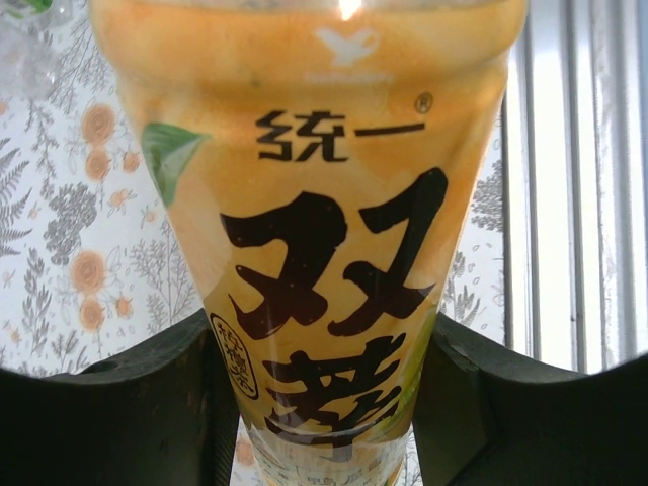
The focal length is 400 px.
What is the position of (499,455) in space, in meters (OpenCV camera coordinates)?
(0.031, 0.036, 0.067)

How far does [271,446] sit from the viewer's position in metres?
0.10

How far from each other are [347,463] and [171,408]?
0.05 m

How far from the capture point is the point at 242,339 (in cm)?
7.6

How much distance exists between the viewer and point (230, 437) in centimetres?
10.9

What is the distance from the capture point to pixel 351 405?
0.271 ft

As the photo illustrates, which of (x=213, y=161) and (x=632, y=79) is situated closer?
(x=213, y=161)

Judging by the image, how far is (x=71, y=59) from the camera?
15.87 inches

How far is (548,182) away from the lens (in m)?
0.29

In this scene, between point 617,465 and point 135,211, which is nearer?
point 617,465

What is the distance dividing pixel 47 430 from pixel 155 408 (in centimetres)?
2.6

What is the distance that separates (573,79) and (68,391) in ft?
1.17

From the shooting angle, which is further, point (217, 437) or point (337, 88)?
point (217, 437)

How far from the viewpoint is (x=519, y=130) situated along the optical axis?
0.978ft

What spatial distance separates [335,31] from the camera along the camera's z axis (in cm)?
4.5

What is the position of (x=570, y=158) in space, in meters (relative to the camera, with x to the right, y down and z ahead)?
(0.184, -0.063, 0.289)

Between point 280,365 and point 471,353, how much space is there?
0.04 m

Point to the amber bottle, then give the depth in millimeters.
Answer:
[324,204], 55 millimeters
